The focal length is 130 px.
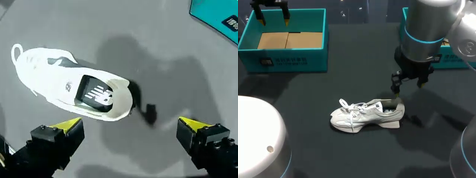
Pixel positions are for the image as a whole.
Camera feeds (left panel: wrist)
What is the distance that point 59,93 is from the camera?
21.0 centimetres

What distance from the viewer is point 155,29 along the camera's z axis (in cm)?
27.8

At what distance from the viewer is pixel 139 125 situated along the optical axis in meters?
0.298

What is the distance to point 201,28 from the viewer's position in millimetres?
270

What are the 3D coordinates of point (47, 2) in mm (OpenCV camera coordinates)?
(-217, -241, 282)

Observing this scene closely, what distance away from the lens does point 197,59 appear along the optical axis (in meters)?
0.278

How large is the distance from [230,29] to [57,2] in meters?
0.485

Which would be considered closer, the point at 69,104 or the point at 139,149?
the point at 69,104

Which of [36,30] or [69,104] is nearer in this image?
[69,104]

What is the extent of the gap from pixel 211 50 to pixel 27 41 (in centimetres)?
51.7

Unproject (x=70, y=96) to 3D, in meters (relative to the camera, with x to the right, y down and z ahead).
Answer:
(-0.079, 0.013, 0.203)

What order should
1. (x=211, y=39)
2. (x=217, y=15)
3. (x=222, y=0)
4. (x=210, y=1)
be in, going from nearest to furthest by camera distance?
(x=222, y=0) < (x=210, y=1) < (x=217, y=15) < (x=211, y=39)

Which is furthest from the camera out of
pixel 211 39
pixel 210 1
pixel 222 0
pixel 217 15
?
pixel 211 39

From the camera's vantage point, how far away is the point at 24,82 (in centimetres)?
24.8

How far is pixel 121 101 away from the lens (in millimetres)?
199

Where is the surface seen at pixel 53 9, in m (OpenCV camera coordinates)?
(-0.189, -0.214, 0.283)

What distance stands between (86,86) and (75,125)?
0.152 m

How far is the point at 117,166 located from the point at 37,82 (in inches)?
11.05

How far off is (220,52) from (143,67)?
0.229m

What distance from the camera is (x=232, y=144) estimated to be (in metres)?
0.052

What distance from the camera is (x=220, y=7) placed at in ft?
0.587

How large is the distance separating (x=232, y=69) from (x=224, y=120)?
0.154 metres
